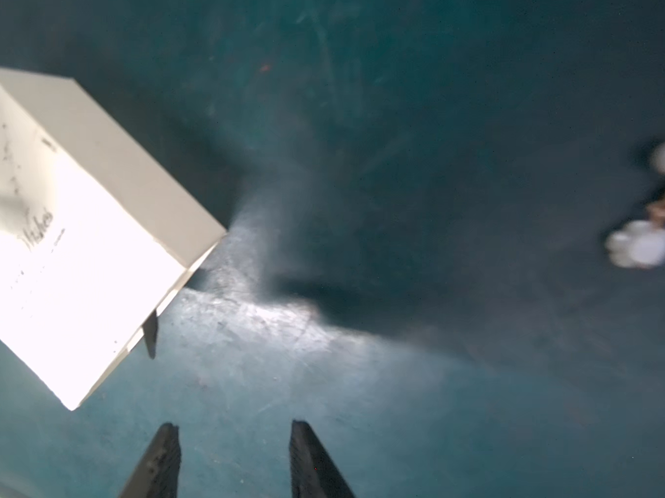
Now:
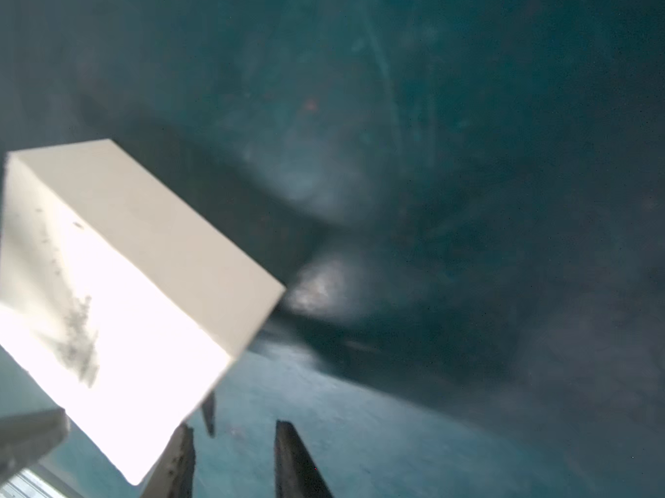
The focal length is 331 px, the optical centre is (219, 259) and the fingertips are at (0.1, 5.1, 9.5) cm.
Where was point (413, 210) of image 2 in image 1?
[348, 151]
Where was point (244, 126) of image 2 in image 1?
[208, 87]
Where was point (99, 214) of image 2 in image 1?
[66, 136]
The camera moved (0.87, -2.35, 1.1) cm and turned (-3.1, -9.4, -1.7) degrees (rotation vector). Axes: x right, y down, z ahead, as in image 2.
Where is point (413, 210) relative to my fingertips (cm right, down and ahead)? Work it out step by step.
Match in image 1: (348, 151)
Lens distortion: small
Without the rotation = (348, 151) rotated by (3.1, 9.4, 1.7) degrees = (423, 126)
Parallax in y = 126 - 210 = -84 px
Pixels from centre = 126 - 259 = -133 px
Depth = (focal length * move down - pixels from centre * move ahead) / parallax = (331 * (-2.35) - (-133) * 1.1) / (-84) = (-777.85 - (-146.3)) / (-84) = -631.55 / (-84) = 7.5 cm
Right of the camera = (x - centre x) * depth / focal length = (413 - 219) * 7.5 / 331 = 4.4 cm
Down from the camera = (y - centre y) * depth / focal length = (210 - 259) * 7.5 / 331 = -1.1 cm
From the fingertips = (right, down, depth) - fingertips = (4.4, -1.1, 7.5) - (0.1, 5.1, 9.5) = (4.3, -6.2, -2.0) cm
Between the fingers? no
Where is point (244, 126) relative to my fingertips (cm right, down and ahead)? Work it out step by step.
Match in image 1: (208, 87)
Lens distortion: small, but non-square pixels can throw off triangulation
Estimated depth ≈ 9.4 cm
Right of the camera ≈ 0.7 cm
Down from the camera ≈ -3.5 cm
From the fingertips = (right, down, depth) - fingertips = (0.7, -3.5, 9.4) - (0.1, 5.1, 9.5) = (0.6, -8.6, -0.1) cm
Between the fingers? no
